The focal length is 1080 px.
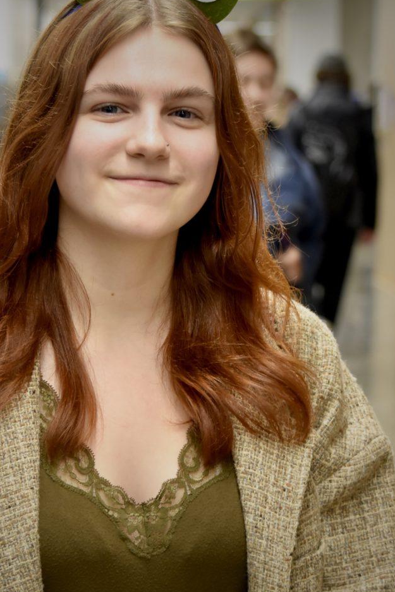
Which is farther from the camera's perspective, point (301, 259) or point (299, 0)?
point (299, 0)

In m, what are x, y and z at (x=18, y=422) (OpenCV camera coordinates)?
(-0.22, 0.16, 1.34)

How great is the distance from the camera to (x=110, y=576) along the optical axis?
132 cm

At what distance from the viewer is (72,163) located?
4.50ft

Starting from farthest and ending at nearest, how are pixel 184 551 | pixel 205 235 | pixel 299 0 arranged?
pixel 299 0
pixel 205 235
pixel 184 551

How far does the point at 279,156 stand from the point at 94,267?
2761 millimetres

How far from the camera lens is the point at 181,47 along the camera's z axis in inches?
54.1

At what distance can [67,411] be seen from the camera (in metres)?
1.37

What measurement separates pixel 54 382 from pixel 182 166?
13.0 inches

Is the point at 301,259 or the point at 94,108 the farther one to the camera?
the point at 301,259

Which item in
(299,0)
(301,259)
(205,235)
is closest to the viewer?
(205,235)

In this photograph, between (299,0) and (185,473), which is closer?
(185,473)

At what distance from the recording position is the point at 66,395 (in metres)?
1.39

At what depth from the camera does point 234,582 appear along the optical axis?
1373mm

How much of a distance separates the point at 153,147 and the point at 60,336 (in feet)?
0.97

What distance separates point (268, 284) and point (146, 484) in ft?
1.18

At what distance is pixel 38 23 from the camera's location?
61.3 feet

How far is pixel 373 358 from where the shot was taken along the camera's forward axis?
7334 mm

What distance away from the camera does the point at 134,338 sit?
4.88ft

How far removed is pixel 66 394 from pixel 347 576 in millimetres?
446

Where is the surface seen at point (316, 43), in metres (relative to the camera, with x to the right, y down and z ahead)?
(1.90, -4.04, 17.45)

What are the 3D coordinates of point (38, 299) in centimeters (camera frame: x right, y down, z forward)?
(-21, 0, 145)

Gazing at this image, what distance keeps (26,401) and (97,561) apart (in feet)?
0.72
